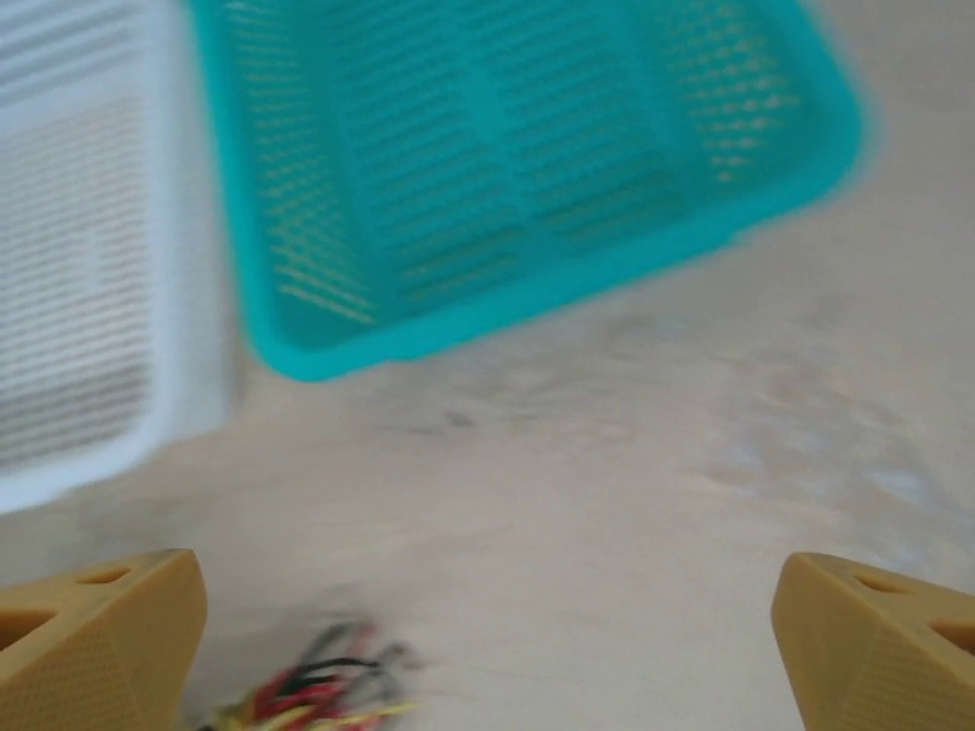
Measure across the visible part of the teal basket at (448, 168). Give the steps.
Physical size ~ 26.7 cm
Edges: (226, 195), (850, 88)
Apparent size = sqrt((850 - 226)**2 + (195 - 88)**2) = 633 px
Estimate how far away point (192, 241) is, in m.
0.335
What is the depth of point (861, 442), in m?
0.294
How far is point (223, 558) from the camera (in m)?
0.344
